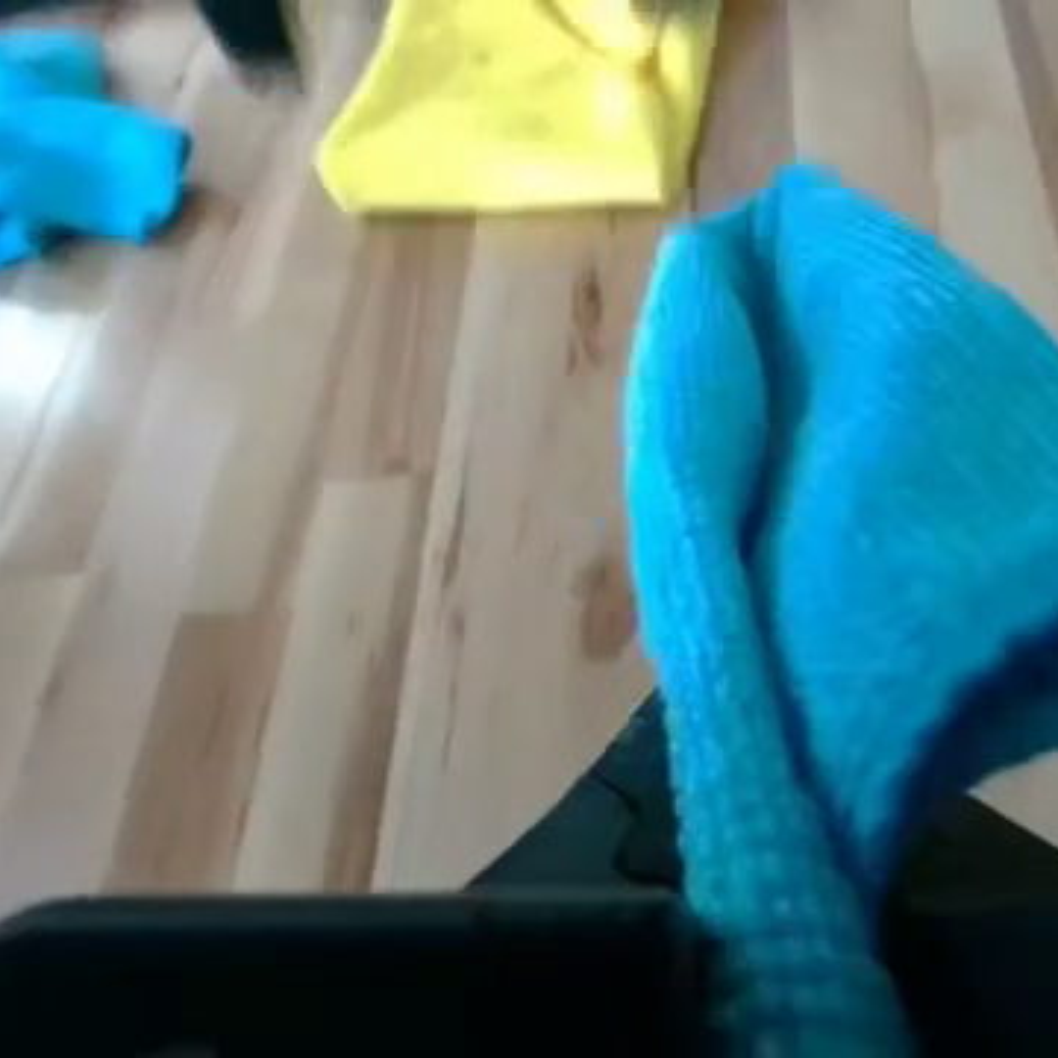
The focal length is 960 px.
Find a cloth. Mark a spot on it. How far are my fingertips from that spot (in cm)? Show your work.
Where the fingertips would meet: at (748, 704), depth ≈ 11.0 cm
Cloth: at (524, 107), depth ≈ 39.1 cm
Ahead = object depth − fingertip depth = 39.1 − 11.0 = 28.1 cm
Right of the fingertips ≈ -6.6 cm
Down from the fingertips ≈ -19.7 cm
Total distance = √(ahead² + right² + down²) = √(28.1² + (-6.6)² + (-19.7)²) = 34.9 cm
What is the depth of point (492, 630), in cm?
30.0
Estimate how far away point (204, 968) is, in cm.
3.5
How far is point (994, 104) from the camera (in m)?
0.370
